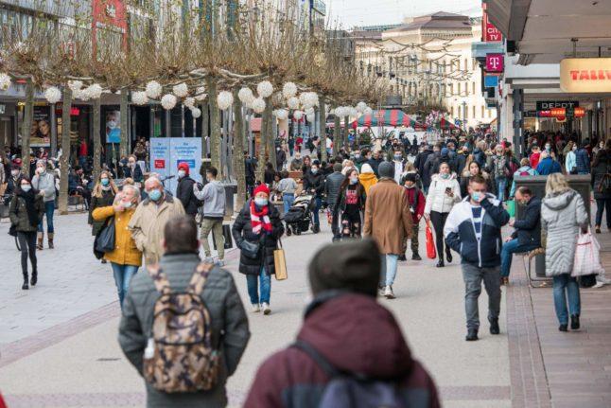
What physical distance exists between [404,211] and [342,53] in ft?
170

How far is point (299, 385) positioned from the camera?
12.4 feet

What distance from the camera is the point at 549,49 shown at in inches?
942

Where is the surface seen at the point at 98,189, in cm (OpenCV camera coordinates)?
(-322, -22, 2105)

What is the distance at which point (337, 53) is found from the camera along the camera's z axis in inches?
2467

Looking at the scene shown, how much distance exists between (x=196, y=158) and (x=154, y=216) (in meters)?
19.5

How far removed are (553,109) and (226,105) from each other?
2439cm

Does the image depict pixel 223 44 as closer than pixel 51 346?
No

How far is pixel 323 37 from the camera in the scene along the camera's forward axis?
193 feet

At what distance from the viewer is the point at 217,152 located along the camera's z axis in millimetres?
35375

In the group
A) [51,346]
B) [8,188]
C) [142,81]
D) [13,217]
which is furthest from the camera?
[142,81]

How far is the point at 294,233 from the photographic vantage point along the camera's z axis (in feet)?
95.0

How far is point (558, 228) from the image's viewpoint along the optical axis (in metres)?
13.0

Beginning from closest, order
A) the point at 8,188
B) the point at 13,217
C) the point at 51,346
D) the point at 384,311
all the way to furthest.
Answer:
the point at 384,311 → the point at 51,346 → the point at 13,217 → the point at 8,188

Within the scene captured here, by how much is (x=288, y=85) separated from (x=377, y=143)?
4.37 metres

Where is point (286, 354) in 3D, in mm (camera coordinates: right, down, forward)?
(-55, 427, 3838)

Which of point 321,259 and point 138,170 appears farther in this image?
point 138,170

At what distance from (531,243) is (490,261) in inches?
175

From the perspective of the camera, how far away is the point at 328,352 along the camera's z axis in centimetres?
374

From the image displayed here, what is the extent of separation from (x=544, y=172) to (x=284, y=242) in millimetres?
5329

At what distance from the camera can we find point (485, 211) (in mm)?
12930

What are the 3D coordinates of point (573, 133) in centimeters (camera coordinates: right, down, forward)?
(1129, -295, 5691)

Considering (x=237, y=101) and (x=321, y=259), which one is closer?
(x=321, y=259)
